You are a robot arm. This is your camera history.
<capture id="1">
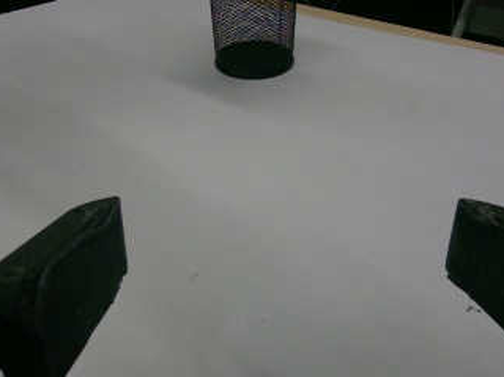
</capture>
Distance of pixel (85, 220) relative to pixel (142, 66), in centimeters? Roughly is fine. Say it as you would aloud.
Thirty-three centimetres.
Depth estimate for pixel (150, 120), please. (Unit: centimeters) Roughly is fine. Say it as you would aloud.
Twenty-nine centimetres.
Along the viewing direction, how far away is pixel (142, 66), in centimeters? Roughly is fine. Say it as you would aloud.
Thirty-six centimetres.
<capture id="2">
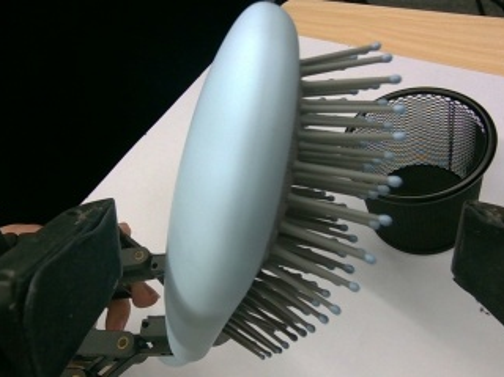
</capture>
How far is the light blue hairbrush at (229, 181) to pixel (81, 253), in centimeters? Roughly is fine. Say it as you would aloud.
Three centimetres.
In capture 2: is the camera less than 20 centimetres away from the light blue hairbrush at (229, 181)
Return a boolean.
True
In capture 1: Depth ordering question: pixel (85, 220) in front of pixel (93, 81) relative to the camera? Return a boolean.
True
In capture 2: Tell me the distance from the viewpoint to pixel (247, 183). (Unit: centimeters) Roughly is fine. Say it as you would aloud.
Seven centimetres.
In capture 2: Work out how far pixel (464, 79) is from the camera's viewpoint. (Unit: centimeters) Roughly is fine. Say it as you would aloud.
Thirty-three centimetres.
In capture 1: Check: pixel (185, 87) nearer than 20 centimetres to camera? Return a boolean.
False
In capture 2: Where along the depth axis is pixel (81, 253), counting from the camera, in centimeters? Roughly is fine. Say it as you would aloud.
Seven centimetres.
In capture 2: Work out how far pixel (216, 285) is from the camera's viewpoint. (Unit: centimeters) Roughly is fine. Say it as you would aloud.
Eight centimetres.
